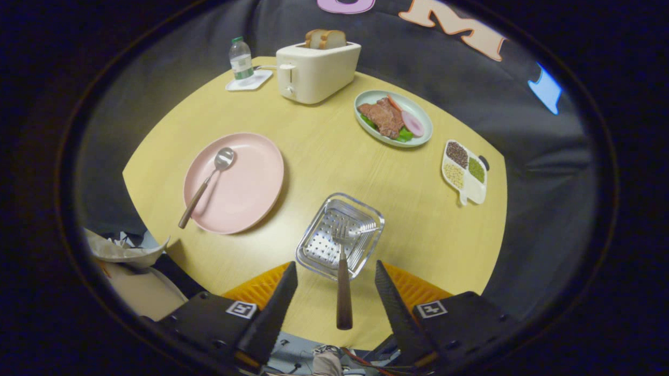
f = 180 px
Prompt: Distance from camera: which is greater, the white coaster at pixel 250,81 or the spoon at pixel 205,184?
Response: The white coaster.

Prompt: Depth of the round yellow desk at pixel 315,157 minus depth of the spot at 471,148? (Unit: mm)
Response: -64 millimetres.

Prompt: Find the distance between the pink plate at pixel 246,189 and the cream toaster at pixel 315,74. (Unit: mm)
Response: 293 millimetres.

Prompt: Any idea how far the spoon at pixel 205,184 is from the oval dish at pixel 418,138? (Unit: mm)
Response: 450 millimetres.

